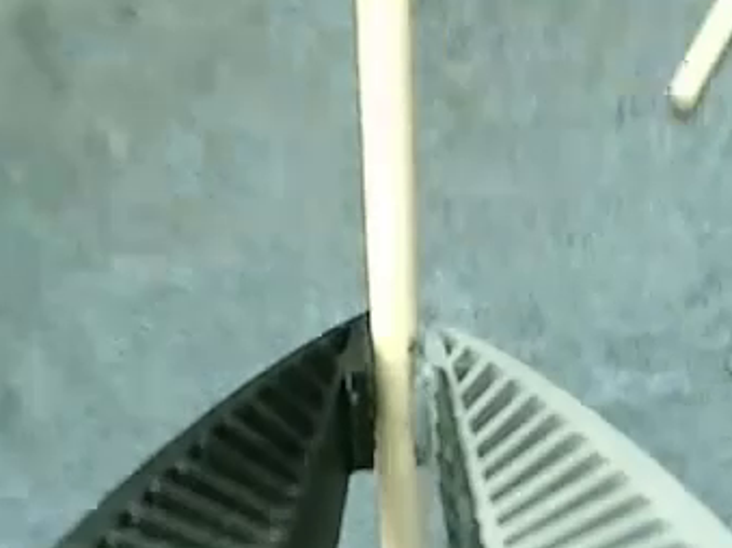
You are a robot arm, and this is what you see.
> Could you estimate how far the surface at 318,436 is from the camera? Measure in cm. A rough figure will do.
Maybe 11 cm.
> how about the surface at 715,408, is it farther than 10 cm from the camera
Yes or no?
yes
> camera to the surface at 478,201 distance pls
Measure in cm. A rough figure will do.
Somewhere near 20 cm.
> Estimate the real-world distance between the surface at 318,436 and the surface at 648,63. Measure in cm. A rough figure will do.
~11 cm
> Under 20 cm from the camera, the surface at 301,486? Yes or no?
yes
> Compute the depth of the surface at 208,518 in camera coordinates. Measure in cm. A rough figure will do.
It's roughly 10 cm from the lens.
